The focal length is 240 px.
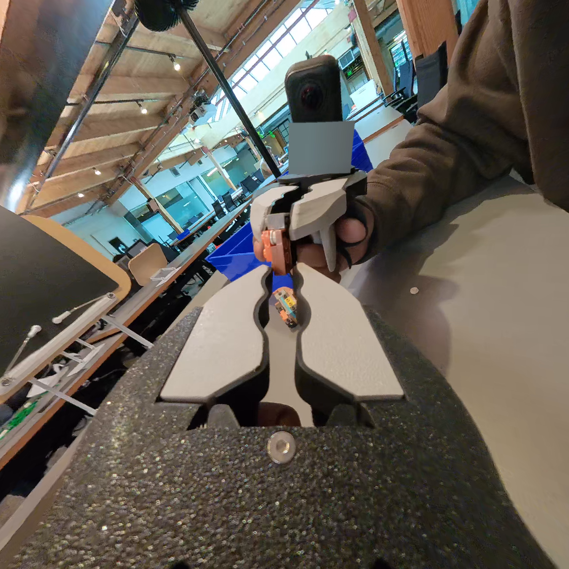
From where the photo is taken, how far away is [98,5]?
5.505 ft

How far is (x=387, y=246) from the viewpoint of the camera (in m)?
0.365

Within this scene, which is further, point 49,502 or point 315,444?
point 49,502

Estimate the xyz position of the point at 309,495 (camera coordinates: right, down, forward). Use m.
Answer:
(0.005, 0.038, 0.043)

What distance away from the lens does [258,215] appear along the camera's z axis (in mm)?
150

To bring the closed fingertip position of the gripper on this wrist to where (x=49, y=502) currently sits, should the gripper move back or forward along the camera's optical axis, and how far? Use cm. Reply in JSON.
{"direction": "forward", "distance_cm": 20.2}

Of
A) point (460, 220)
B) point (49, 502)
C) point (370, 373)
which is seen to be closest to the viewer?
point (370, 373)

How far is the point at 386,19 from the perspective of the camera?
482.9cm

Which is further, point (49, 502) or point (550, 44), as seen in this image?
point (49, 502)

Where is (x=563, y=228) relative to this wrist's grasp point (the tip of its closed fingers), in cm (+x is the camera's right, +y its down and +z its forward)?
(25.9, -4.2, 7.7)

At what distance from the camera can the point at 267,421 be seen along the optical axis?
0.226 meters

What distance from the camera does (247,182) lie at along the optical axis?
492.3 centimetres

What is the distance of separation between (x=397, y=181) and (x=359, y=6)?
5.887 m

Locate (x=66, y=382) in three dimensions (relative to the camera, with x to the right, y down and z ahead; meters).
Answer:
(-1.280, 0.573, 1.400)

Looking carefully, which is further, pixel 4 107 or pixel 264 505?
pixel 4 107

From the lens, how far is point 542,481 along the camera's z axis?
0.396ft

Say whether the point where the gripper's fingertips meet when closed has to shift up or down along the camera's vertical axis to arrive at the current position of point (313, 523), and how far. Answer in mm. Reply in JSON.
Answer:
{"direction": "down", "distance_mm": 50}

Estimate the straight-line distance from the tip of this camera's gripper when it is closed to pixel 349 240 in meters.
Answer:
0.085

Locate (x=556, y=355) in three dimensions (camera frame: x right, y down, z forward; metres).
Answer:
(0.177, 0.046, 0.155)

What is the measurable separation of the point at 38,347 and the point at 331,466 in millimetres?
548

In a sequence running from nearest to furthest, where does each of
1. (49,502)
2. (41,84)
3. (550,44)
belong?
(550,44)
(49,502)
(41,84)

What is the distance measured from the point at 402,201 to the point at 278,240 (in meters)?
0.231

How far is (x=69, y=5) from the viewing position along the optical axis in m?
1.704

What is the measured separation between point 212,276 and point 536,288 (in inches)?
30.34

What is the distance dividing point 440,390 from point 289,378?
22.3cm

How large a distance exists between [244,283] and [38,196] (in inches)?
286.08

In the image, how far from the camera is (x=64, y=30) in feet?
5.930
